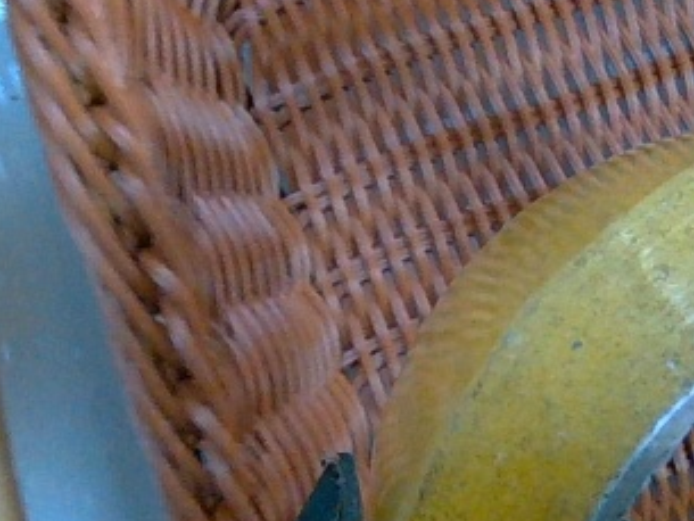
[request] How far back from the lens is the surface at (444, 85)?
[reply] 208 mm
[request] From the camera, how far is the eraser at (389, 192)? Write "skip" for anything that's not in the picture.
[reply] skip
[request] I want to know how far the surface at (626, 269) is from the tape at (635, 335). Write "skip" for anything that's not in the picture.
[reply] 5 mm
